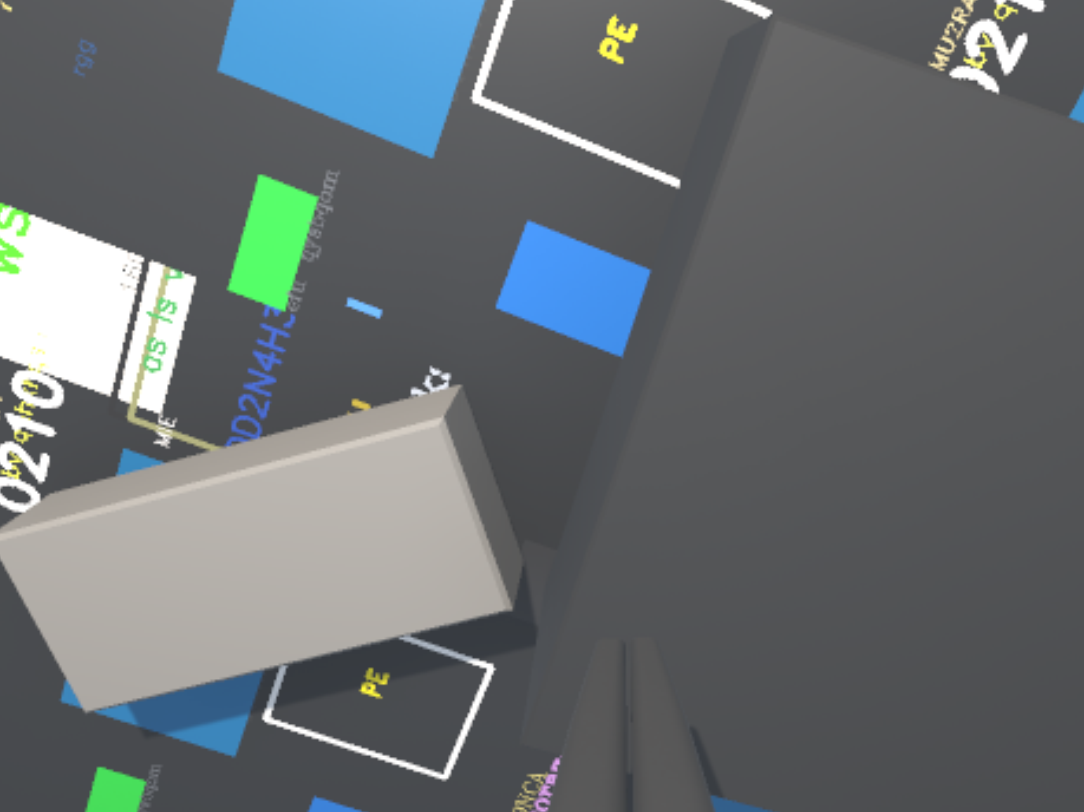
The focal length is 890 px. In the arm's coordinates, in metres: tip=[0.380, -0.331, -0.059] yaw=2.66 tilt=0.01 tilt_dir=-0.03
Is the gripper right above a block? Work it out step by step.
Block: pixel (268, 551)
Spot straight below the gripper: (626, 537)
Offset right in the image ≈ -0.082 m
Offset up in the image ≈ -0.020 m
Image right, in the arm's axes = (cos(yaw), sin(yaw)) = (cos(2.66), sin(2.66)) = (-0.886, 0.463)
Image up, in the arm's axes = (-sin(yaw), cos(yaw)) = (-0.463, -0.886)
Move = offset right * image right + offset up * image up = -0.082 * (-0.886, 0.463) + (-0.020) * (-0.463, -0.886) = (0.082, -0.020) m
Goal = tip + move = (0.380, -0.331) + (0.082, -0.020) = (0.462, -0.351) m
Length of the move = sqrt(0.082^2 + (-0.020)^2) = 0.084 m
Lined up (within 0.02 m)? 0.084 >= 0.02, so no
